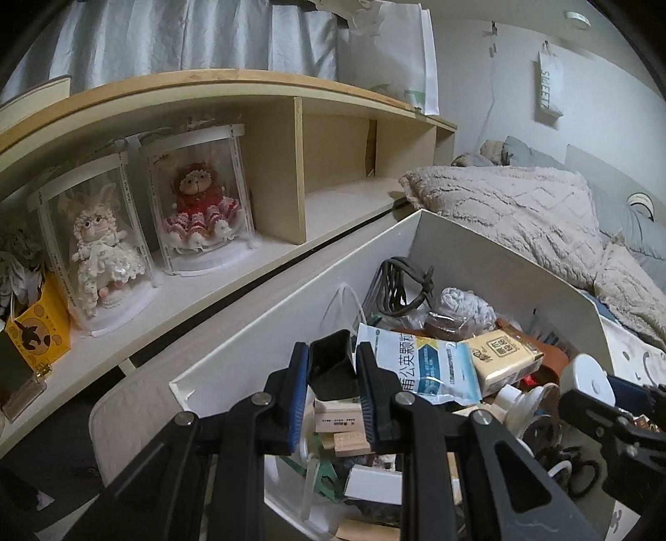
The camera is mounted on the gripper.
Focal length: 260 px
<question>Quick sanity check: pixel [436, 181] more than 100 cm out from the camera? (yes/no)</question>
<answer>no</answer>
<question>In this image, which is closer: pixel [187, 321] or pixel [451, 447]?</question>
<answer>pixel [451, 447]</answer>
<question>How far off is pixel [168, 214] from pixel [397, 475]?</question>
<answer>43.6 cm</answer>
<question>How far away from the viewer does pixel [168, 214] sit?</question>
<answer>34.1 cm</answer>
<question>What is the depth value of pixel [274, 122]?</question>
<answer>33.3 cm</answer>
<question>Estimate the camera's range to pixel [397, 475].</question>
<answer>11.1 cm</answer>
